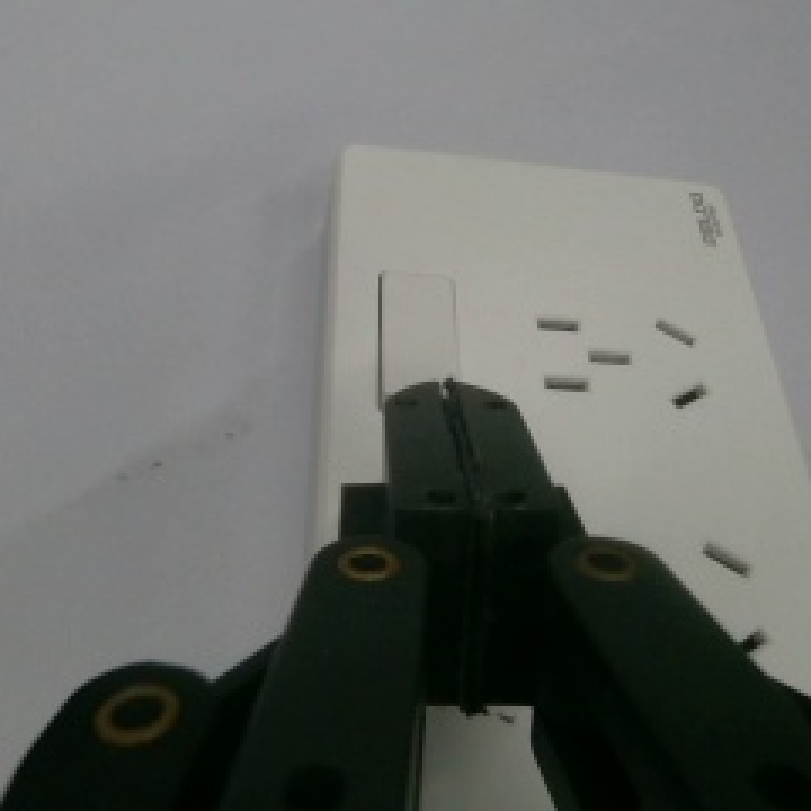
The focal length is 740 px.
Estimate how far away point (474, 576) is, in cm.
8.0
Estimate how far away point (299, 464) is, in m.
0.141
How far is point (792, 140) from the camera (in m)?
0.211
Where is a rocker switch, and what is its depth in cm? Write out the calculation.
Location: (417, 339)
Endpoints: (380, 337), (457, 337)
Span in the image = 457 - 380 = 77 px
True span ≈ 1.4 cm
Distance = focal length × true span / span in the image = 740 × 1.4 / 77 = 13.5 cm
